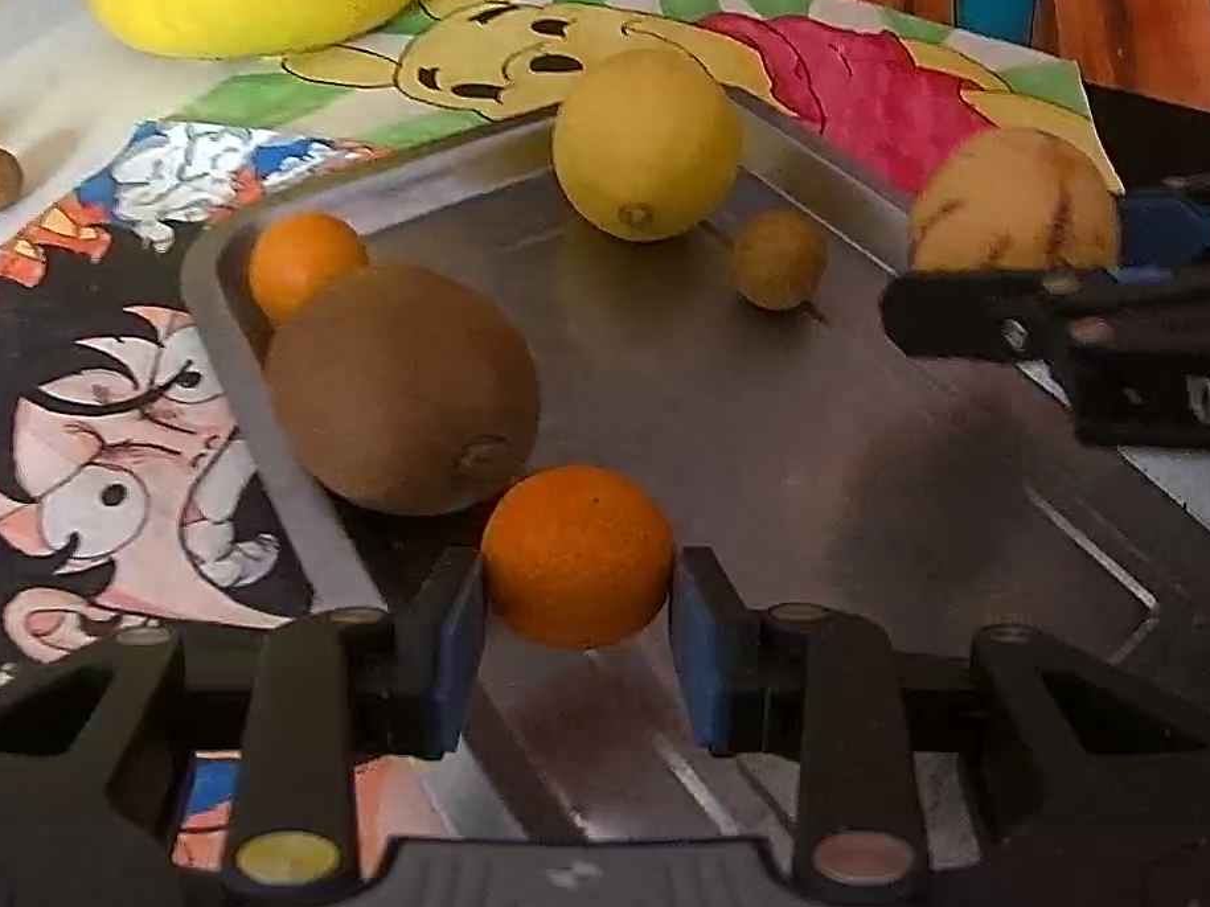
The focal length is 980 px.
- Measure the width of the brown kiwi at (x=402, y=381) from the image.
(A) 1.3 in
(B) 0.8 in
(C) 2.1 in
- C
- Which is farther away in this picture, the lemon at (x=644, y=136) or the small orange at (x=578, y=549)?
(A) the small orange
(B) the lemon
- B
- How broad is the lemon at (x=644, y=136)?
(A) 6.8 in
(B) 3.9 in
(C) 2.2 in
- C
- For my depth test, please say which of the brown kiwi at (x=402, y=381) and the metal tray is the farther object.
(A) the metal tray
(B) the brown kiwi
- A
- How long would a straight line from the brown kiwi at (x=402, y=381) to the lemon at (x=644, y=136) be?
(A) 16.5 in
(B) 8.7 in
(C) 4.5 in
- C
